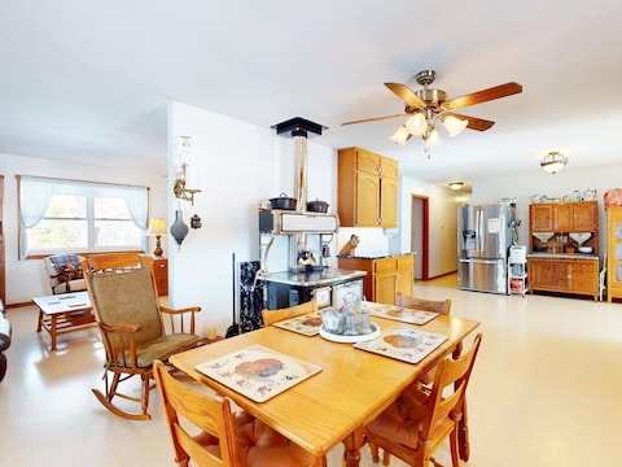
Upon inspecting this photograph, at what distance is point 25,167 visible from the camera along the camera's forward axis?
5.48 metres

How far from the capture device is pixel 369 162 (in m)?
4.72

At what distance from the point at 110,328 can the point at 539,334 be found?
432 cm

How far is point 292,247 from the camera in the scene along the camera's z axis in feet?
12.8

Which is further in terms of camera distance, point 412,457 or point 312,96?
point 312,96

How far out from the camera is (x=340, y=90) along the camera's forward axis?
270 cm

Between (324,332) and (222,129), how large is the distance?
8.19 feet

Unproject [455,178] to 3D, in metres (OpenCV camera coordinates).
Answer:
(3.12, -1.18, 7.04)

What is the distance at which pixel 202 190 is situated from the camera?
334 centimetres

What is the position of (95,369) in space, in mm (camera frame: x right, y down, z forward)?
(-1914, 1210, 3145)

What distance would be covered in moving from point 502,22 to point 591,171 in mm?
5623

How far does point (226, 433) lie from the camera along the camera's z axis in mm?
995

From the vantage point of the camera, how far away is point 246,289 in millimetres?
3620

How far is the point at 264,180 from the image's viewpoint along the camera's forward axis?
3853 mm

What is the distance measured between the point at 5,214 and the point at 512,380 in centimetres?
695

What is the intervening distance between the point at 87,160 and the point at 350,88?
196 inches

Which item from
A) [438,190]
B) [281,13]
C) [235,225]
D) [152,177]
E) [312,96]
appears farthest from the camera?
[438,190]

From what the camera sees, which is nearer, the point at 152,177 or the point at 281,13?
the point at 281,13

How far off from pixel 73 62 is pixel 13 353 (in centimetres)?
291

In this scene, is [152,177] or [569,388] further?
[152,177]

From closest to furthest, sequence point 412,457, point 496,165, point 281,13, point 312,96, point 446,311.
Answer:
point 412,457 < point 281,13 < point 446,311 < point 312,96 < point 496,165

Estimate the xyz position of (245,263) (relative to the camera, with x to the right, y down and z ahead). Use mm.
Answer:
(-689, 326, 3676)

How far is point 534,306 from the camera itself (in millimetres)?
5120
